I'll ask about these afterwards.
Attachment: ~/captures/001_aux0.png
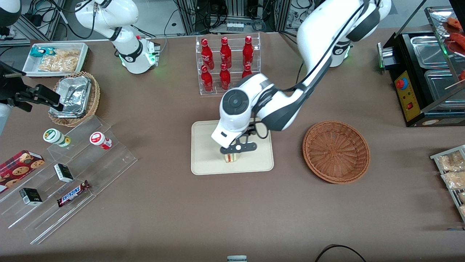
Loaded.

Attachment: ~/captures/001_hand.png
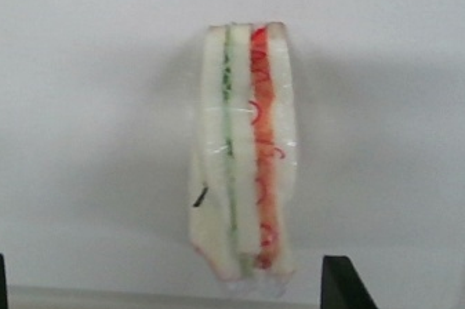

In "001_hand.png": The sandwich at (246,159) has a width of 5.5 centimeters.
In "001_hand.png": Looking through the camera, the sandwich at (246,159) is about 26.8 centimeters away.
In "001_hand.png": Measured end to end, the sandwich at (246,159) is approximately 13.7 centimeters.
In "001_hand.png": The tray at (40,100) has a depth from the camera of 33.4 centimeters.
